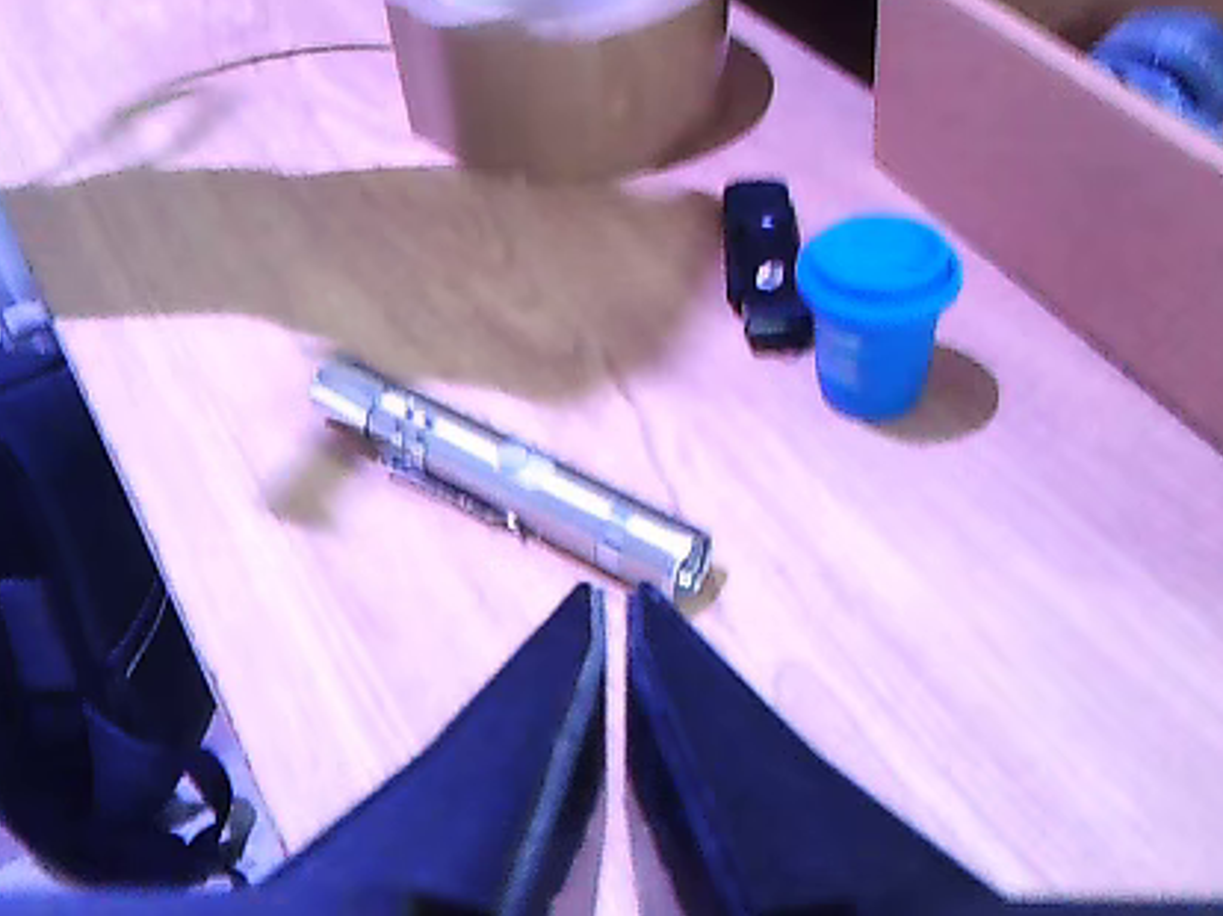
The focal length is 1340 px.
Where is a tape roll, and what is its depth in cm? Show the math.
Position in the image: (556, 28)
Edges: (394, 36), (725, 36)
Span in the image = 725 - 394 = 331 px
Actual span: about 10.3 cm
Depth = focal length * actual span / span in the image = 1340 * 10.3 / 331 = 41.7 cm
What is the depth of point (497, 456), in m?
0.306
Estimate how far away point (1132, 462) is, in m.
0.311
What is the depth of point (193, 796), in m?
1.091
